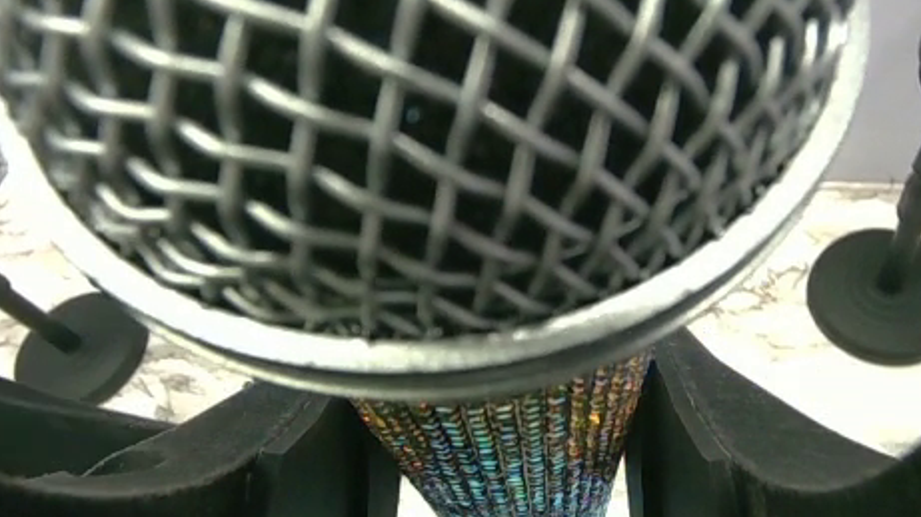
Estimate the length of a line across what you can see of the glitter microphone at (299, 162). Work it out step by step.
True size ≈ 6.4 cm
Opposite edges: (10, 162), (828, 162)
Size in pixels = 828 − 10 = 818 px
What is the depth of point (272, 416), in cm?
8.8
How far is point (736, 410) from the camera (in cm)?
8.7
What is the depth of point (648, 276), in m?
0.063
